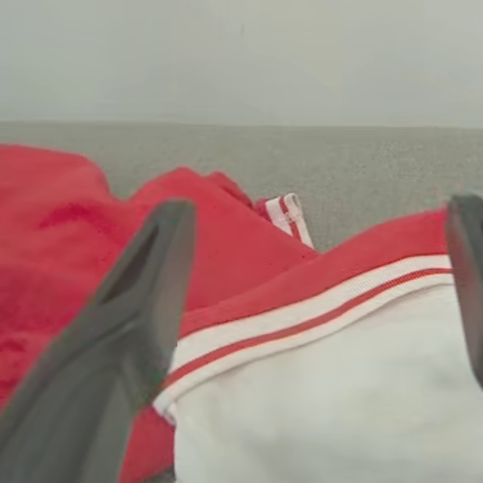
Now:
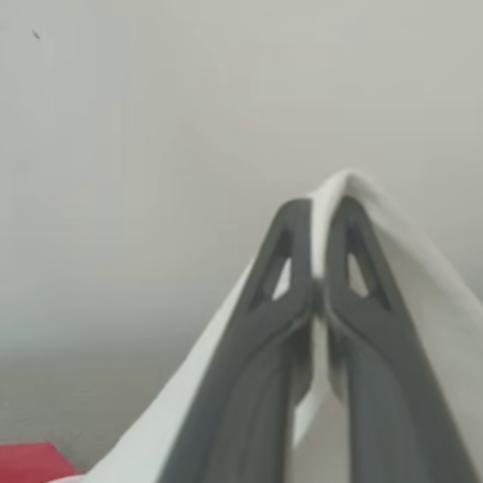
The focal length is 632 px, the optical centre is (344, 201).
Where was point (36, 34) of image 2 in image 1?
out of view
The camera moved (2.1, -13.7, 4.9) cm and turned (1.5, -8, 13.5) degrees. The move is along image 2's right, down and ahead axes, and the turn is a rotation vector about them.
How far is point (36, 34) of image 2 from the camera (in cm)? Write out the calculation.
In image 1: out of view, so can't triangulate
Depth: about 54.0 cm
